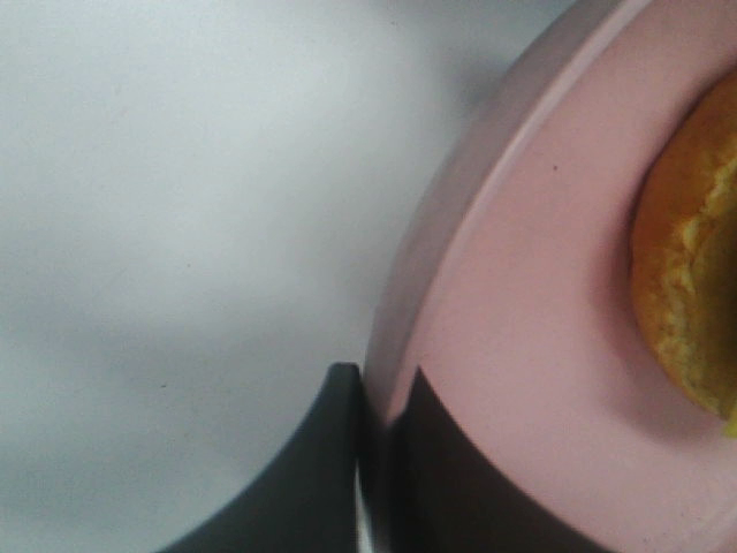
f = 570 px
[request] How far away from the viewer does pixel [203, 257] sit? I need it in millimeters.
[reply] About 197 millimeters from the camera.
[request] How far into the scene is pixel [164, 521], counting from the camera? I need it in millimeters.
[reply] About 219 millimeters from the camera.
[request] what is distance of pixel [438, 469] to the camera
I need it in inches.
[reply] Somewhere near 3.1 inches.
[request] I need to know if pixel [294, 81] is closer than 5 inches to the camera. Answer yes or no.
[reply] no
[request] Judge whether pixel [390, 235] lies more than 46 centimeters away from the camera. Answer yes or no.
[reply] no
